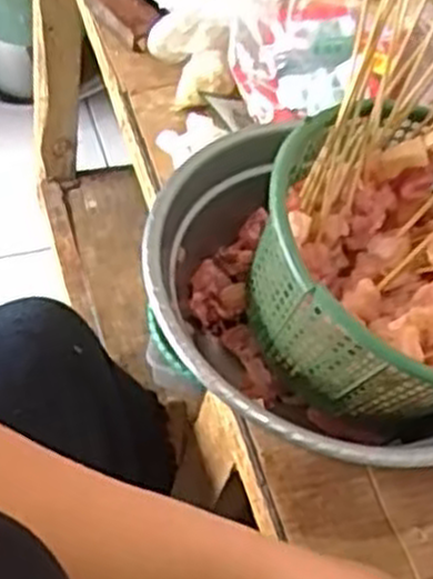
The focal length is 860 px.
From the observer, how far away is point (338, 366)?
488 mm

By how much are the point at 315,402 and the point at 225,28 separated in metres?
0.306

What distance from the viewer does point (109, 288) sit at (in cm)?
122.0

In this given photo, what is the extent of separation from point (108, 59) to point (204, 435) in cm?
32.9

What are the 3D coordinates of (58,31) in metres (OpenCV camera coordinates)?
(-0.199, -0.323, 1.067)

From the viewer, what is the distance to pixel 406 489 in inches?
21.07

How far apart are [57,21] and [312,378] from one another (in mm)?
713

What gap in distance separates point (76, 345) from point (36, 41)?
608mm

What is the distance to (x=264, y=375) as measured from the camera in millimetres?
549

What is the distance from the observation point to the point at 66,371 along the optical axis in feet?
2.077

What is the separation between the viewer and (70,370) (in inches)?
24.97

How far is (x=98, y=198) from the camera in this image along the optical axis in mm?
1310

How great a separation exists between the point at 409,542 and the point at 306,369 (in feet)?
0.395

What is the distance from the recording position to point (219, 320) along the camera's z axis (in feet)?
1.846

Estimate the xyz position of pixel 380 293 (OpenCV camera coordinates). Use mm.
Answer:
(95, 3, 520)

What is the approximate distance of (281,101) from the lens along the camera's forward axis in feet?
2.122

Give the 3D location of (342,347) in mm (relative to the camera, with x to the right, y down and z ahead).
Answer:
(68, 32, 480)
